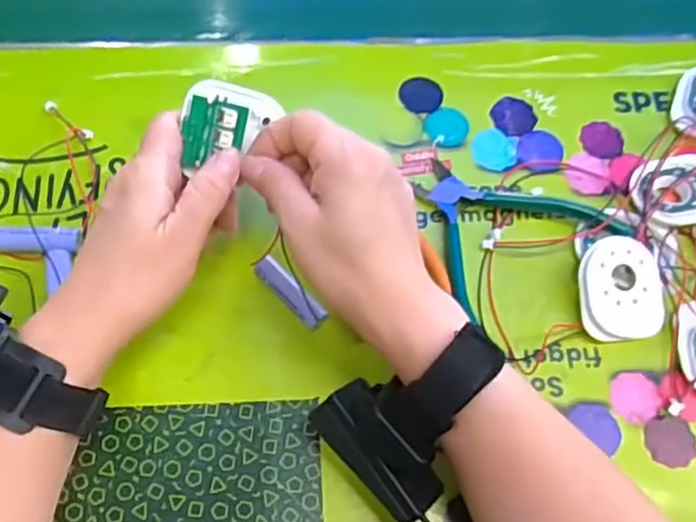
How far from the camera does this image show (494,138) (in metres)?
0.436

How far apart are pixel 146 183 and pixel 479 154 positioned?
0.212m

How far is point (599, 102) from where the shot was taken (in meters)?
0.451

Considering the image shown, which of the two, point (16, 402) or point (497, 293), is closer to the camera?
point (16, 402)

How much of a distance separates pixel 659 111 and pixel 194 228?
1.038ft

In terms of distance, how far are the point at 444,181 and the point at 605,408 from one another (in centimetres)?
16.0

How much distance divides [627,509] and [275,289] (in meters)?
0.207

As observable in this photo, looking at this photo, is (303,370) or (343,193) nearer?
(343,193)

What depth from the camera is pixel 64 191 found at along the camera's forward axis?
40.6 cm

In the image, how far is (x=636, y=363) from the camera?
1.242 ft

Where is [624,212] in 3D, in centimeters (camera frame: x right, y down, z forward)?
(16.3, -2.8, 40.7)

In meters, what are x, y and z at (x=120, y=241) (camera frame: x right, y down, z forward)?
(-0.105, -0.008, 0.308)

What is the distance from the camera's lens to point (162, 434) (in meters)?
0.349

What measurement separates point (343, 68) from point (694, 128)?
22.6 centimetres

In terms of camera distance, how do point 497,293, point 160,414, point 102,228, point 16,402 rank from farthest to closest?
point 497,293, point 160,414, point 102,228, point 16,402

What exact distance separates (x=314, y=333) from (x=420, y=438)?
0.320 feet

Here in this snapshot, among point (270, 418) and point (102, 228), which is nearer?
point (102, 228)

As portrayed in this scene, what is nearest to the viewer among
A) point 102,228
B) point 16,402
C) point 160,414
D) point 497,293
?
point 16,402

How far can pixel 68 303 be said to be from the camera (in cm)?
30.7

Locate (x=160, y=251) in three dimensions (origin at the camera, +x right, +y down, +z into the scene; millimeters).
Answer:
(-87, -4, 311)

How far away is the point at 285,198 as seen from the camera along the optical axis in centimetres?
31.8

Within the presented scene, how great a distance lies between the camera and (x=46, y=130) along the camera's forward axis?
42.4 cm

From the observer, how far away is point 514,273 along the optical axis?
39.6 cm
